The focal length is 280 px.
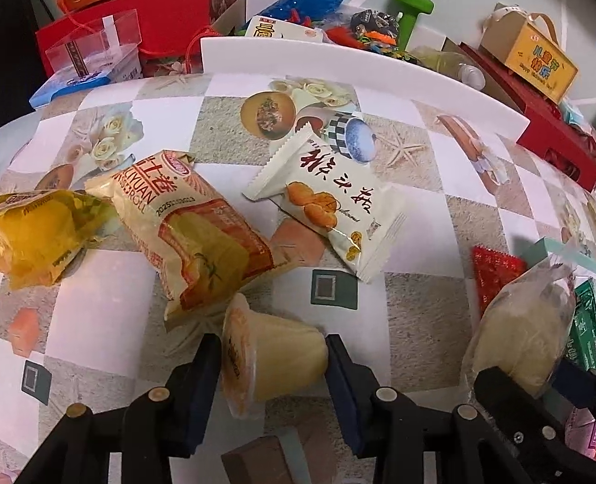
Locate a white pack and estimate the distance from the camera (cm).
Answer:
[326, 197], 14.8 cm

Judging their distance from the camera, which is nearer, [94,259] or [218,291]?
[218,291]

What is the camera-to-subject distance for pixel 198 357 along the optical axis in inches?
3.66

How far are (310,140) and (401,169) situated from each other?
0.073 metres

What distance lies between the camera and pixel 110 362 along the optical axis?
106mm

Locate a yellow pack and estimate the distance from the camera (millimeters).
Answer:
(29, 236), 93 millimeters

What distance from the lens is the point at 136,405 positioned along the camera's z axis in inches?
2.45

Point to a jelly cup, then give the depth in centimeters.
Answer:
(275, 365), 8.9 centimeters

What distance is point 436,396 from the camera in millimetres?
122

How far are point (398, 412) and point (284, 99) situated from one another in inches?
8.44

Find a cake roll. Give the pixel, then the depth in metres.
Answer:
(197, 234), 0.108 metres

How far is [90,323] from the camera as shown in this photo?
0.113m

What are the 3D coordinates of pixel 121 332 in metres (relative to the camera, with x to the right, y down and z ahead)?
(-0.086, 0.043, 0.115)

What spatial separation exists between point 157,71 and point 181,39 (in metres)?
0.079

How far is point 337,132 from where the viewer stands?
0.651 ft

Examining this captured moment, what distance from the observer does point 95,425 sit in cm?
5.4

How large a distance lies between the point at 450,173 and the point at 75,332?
10.94 inches

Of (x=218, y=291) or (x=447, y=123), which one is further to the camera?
(x=447, y=123)

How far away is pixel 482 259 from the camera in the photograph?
0.168 meters

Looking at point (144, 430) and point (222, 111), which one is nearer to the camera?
point (144, 430)

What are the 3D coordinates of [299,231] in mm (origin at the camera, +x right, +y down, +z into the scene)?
(1, -6, 158)
